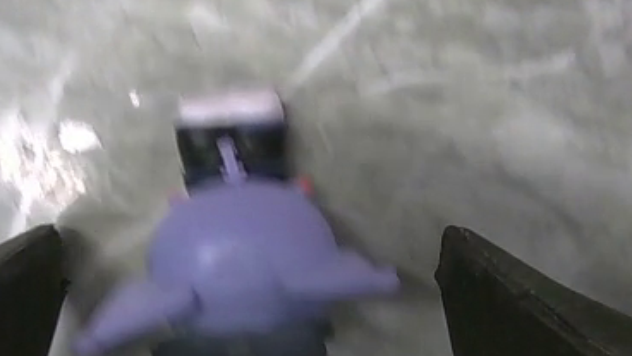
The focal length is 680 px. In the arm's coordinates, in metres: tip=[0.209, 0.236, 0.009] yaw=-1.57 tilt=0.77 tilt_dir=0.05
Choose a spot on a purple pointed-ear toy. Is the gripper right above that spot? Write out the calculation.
Purple pointed-ear toy: pixel (234, 276)
Where the gripper would land: (248, 243)
Gap right in the picture ≈ 0.001 m
Gap up in the picture ≈ 0.002 m
Picture right, in the arm's axes = (cos(yaw), sin(yaw)) = (cos(-1.57), sin(-1.57)) = (0.001, -1.000)
Picture up, in the arm's axes = (-sin(yaw), cos(yaw)) = (1.000, 0.001)
Move = gap right · picture right + gap up · picture up = 0.001 · (0.001, -1.000) + 0.002 · (1.000, 0.001) = (0.002, -0.001) m
New position = tip + move = (0.209, 0.236) + (0.002, -0.001) = (0.211, 0.235) m
Length of the move = √(0.002² + (-0.001)²) = 0.002 m
Lined up (within 0.02 m)? 0.002 < 0.02, so yes
